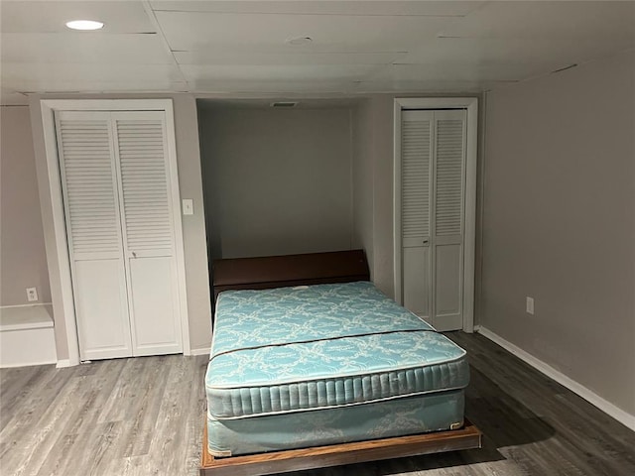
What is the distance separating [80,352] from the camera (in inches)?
146

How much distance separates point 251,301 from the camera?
3.46 meters

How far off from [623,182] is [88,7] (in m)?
2.62

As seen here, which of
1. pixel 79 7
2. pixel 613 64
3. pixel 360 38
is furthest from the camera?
pixel 613 64

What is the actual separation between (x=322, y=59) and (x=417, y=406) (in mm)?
1820

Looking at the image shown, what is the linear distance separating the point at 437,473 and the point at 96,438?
184 centimetres

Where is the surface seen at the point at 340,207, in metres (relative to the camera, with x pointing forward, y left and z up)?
(4.44, -0.22, 0.28)

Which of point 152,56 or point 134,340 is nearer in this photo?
point 152,56

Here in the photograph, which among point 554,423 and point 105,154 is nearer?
point 554,423

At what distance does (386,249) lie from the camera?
391 cm

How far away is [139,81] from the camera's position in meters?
3.06

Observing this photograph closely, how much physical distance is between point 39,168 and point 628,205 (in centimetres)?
374

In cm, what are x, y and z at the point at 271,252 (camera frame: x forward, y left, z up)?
(437, 42, -13)

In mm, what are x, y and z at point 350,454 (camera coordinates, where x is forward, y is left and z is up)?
(2219, -154, -1001)

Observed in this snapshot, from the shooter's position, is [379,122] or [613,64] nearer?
[613,64]

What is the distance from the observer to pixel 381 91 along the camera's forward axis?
367 centimetres

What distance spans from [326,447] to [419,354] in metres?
0.63

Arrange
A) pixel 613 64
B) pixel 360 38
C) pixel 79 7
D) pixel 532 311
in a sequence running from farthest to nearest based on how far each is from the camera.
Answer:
pixel 532 311 → pixel 613 64 → pixel 360 38 → pixel 79 7

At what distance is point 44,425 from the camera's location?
111 inches

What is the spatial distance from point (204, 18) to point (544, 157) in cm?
241

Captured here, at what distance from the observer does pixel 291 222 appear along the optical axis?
4363 millimetres

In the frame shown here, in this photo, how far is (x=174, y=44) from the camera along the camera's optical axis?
2.12 m

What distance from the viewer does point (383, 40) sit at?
2.17 meters
